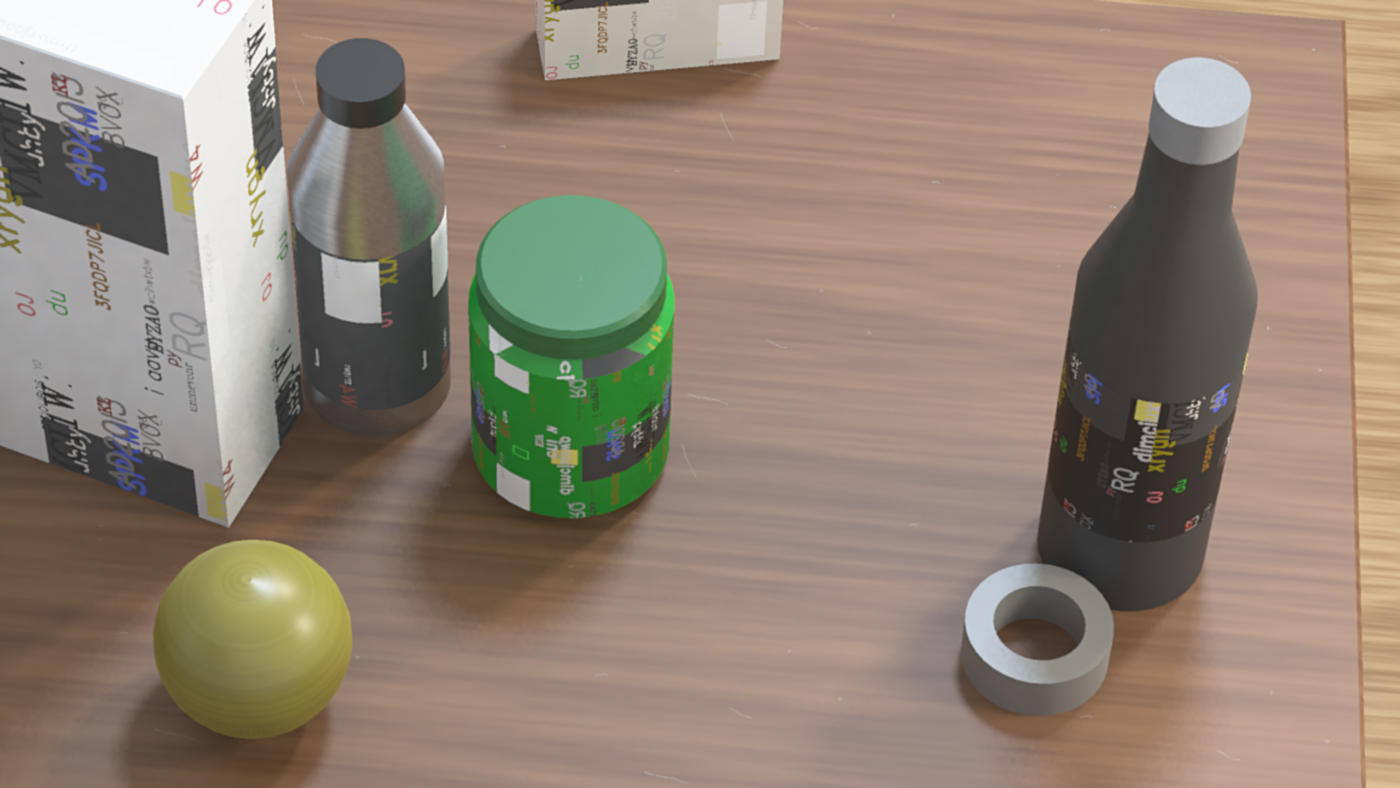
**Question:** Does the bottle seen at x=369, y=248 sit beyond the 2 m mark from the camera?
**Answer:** no

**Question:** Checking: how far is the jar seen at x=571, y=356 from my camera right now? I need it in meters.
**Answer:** ~1.33 m

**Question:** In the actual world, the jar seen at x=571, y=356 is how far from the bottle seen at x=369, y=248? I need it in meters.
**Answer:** ~0.08 m

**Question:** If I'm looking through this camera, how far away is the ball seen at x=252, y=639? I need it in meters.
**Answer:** ~1.29 m

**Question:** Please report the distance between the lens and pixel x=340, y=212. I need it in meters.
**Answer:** ~1.33 m

